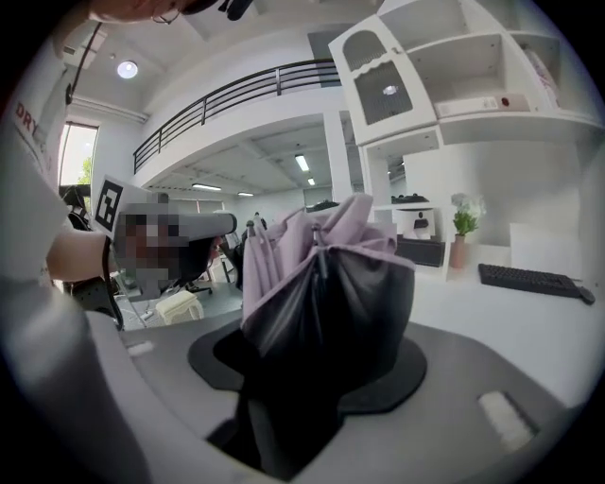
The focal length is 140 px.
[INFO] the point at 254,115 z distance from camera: 1621 millimeters
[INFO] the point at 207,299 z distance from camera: 1664 millimeters
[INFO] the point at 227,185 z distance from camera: 4269 millimeters
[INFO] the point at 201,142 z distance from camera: 1831 millimeters
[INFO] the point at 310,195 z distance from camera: 4720 millimeters
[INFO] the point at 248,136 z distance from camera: 1876 millimeters
